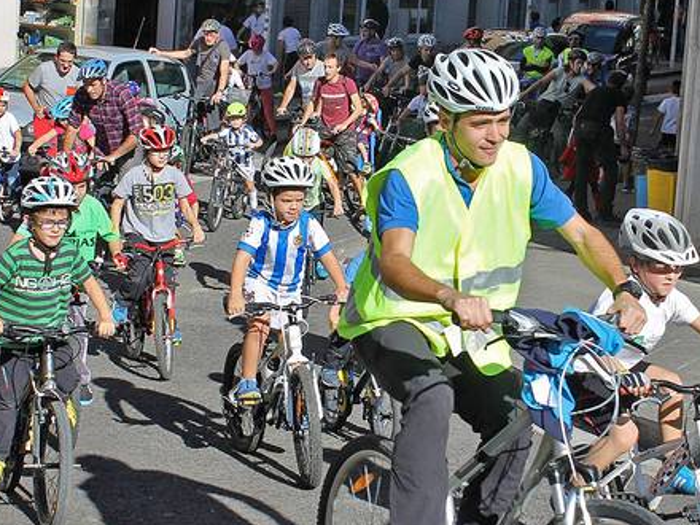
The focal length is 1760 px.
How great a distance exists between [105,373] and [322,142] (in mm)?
7808

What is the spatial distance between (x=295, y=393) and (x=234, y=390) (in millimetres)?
696

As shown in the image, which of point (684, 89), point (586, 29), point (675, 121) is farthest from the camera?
point (586, 29)

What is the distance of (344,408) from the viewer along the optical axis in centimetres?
1014

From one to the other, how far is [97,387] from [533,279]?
5.42 metres

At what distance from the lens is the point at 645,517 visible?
4.85m

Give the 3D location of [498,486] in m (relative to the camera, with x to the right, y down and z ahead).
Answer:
(0.48, 0.73, 5.72)

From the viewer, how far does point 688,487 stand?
690cm

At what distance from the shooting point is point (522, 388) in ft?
17.7

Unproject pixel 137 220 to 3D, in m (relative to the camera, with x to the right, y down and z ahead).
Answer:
(-1.48, -0.29, 12.31)

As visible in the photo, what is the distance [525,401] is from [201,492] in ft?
12.8

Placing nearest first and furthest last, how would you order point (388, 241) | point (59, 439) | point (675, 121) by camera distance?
point (388, 241) → point (59, 439) → point (675, 121)

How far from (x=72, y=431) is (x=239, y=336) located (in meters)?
5.18

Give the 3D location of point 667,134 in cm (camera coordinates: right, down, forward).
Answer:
(427, -172, 2368)

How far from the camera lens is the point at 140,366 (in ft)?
39.9

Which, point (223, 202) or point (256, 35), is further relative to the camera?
point (256, 35)

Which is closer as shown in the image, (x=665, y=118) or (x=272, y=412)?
(x=272, y=412)

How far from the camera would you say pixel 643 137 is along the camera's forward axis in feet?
98.9

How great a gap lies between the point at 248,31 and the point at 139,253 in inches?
748

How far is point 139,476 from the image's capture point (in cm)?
922

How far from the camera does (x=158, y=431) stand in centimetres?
1030

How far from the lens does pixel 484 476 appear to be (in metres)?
5.77

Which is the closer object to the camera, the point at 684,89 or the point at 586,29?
the point at 684,89
